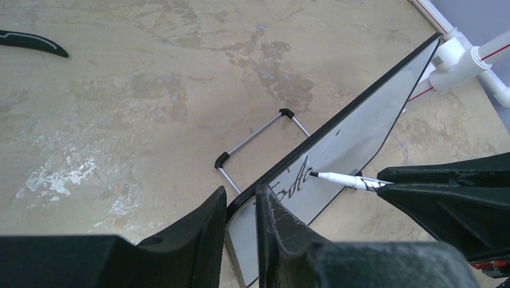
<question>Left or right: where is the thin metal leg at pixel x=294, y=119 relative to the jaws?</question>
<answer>Right</answer>
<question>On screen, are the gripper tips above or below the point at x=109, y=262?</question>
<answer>Above</answer>
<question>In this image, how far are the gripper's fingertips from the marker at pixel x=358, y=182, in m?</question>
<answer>Approx. 0.101m</answer>
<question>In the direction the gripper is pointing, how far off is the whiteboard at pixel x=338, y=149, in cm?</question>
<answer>Approx. 7.0cm</answer>
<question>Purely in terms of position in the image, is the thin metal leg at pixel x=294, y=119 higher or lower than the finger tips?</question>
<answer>Higher</answer>
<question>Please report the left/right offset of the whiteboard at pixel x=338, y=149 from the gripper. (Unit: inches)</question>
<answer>Right by 3.1in</answer>
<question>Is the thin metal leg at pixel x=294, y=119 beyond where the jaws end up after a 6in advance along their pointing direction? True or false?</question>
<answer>True</answer>
